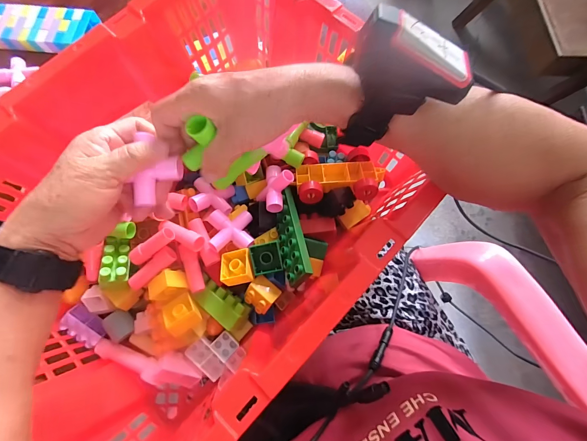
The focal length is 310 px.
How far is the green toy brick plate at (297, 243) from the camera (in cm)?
33.9
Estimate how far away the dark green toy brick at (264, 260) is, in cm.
33.1
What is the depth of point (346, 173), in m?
0.352
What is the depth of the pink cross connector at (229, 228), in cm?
34.9
